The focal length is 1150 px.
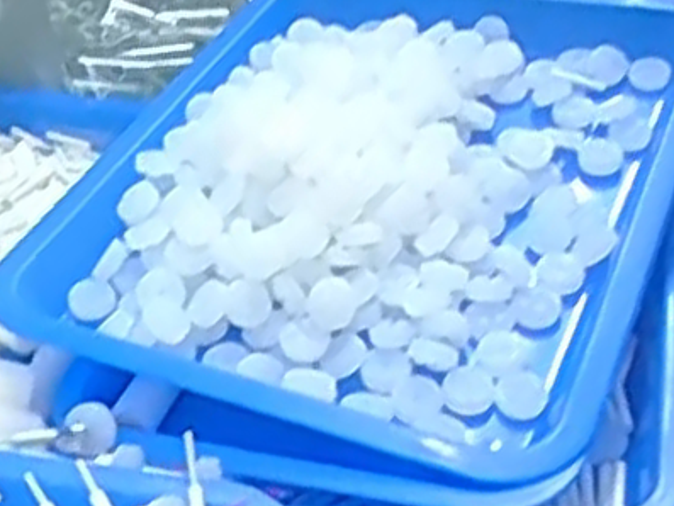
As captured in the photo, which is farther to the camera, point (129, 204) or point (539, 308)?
point (129, 204)

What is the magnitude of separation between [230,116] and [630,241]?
204 millimetres

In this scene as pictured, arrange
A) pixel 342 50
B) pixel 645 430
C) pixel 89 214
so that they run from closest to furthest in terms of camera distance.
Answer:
pixel 645 430 → pixel 89 214 → pixel 342 50

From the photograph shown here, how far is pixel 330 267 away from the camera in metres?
0.49

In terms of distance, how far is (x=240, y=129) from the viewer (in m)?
0.56

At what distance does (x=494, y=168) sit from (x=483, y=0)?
0.14m

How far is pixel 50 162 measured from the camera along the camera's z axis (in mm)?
707

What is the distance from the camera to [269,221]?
51.2 centimetres

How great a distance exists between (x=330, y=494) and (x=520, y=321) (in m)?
0.12

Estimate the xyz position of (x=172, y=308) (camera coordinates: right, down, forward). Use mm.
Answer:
(-71, 24, 495)

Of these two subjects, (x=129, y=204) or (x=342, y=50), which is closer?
(x=129, y=204)

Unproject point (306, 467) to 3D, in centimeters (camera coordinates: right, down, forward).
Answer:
(-1.1, 8.0, 42.6)

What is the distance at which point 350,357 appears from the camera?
0.48 meters

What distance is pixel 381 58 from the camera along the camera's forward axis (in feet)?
1.96

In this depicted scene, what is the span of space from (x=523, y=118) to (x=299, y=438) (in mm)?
248

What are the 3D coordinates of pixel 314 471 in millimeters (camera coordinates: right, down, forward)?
(-8, 81, 424)

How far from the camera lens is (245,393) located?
17.28 inches

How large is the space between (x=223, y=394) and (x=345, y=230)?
0.327 ft

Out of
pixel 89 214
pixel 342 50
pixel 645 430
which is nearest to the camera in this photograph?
pixel 645 430

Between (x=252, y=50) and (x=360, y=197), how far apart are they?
0.16 metres

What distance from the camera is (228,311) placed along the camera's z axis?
48.8 centimetres

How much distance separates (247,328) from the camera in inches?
19.18

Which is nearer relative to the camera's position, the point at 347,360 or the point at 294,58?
the point at 347,360
